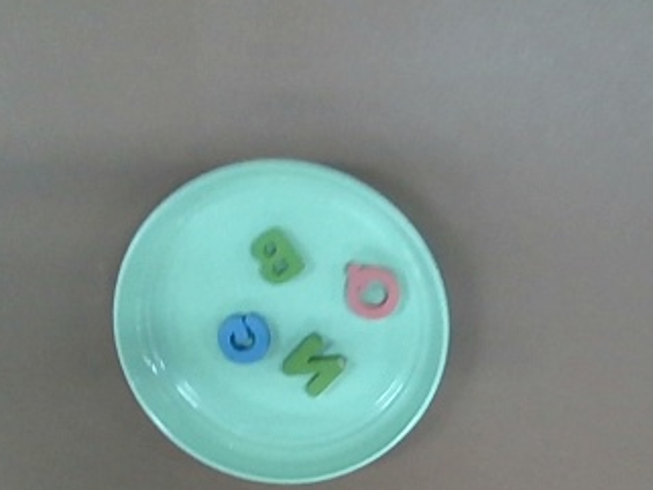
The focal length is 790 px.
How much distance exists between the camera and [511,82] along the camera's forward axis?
1.494ft

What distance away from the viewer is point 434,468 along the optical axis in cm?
49.9

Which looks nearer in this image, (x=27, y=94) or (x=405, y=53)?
(x=405, y=53)

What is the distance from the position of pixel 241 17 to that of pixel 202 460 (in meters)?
0.264

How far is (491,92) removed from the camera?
45.7 centimetres

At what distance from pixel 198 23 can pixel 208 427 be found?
0.241 metres

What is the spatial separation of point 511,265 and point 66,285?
10.82 inches

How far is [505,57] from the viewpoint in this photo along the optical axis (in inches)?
17.85

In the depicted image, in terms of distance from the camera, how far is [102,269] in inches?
19.81

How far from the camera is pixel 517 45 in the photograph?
452 mm

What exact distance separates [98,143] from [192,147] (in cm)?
5.5

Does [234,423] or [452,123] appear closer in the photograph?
[452,123]

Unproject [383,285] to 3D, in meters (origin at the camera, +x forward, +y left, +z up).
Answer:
(0.477, -0.035, -0.025)

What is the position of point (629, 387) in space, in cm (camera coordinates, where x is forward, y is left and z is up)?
(47.5, -19.2, -8.9)

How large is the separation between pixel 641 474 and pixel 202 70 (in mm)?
371

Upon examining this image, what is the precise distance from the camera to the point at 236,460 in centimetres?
49.3

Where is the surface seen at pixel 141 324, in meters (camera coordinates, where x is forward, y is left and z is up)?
(0.488, 0.111, -0.049)

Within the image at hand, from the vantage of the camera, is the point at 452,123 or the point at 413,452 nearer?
the point at 452,123

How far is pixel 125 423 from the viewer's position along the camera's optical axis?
519 mm

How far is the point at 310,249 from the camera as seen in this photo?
0.481 metres

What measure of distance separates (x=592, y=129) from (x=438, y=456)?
0.225 meters
